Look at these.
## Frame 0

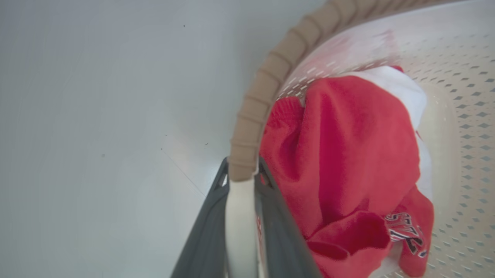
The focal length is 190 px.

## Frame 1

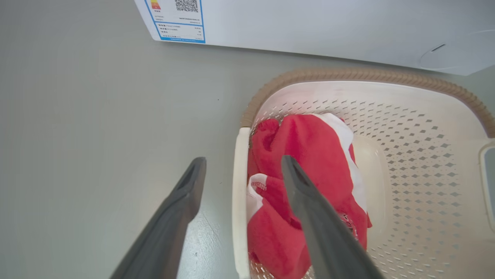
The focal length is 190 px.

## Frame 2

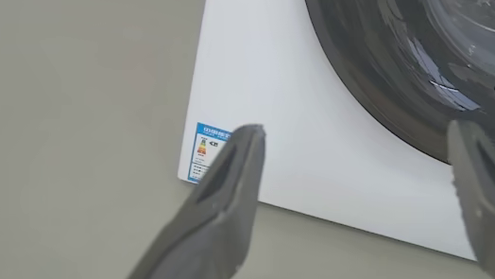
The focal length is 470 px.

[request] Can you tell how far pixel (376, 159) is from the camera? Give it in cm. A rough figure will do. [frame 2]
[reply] 53 cm
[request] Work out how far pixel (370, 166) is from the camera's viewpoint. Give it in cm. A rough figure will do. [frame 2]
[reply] 54 cm
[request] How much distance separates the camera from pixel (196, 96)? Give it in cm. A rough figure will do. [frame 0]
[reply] 23 cm
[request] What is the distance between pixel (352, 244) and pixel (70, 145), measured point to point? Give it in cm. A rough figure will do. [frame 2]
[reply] 40 cm
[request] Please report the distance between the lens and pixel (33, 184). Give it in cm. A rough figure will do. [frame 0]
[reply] 24 cm
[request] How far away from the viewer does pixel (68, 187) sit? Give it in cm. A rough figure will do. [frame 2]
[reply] 64 cm
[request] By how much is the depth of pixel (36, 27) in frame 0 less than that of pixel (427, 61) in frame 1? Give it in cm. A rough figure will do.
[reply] 11 cm
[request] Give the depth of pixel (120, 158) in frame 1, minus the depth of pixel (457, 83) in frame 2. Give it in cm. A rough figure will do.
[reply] -12 cm
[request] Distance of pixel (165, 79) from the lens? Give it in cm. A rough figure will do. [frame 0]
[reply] 23 cm
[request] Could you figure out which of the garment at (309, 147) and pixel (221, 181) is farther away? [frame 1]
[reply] Pixel (221, 181)
